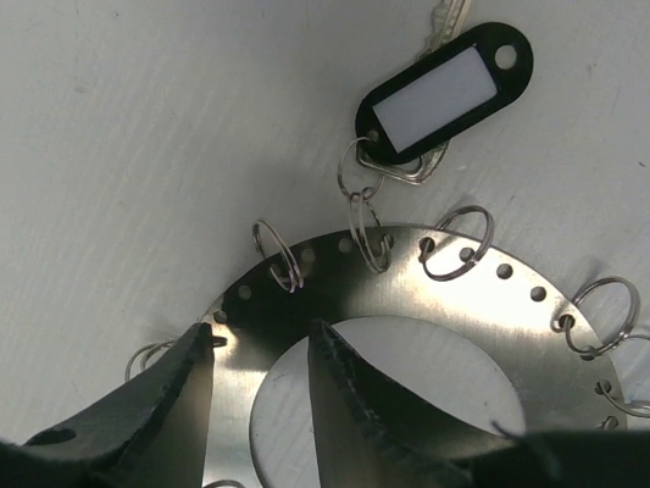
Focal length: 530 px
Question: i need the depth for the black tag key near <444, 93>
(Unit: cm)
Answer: Looks like 15.4 cm.

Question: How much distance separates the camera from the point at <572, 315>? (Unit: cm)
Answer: Around 16.5 cm.

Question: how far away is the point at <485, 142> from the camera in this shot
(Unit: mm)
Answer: The camera is 157 mm from the point at <485, 142>.

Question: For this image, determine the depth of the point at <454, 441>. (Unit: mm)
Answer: The depth is 69 mm.

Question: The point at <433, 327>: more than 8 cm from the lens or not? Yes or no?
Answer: yes

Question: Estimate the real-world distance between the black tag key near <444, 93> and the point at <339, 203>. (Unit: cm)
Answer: Roughly 4.2 cm in a straight line.

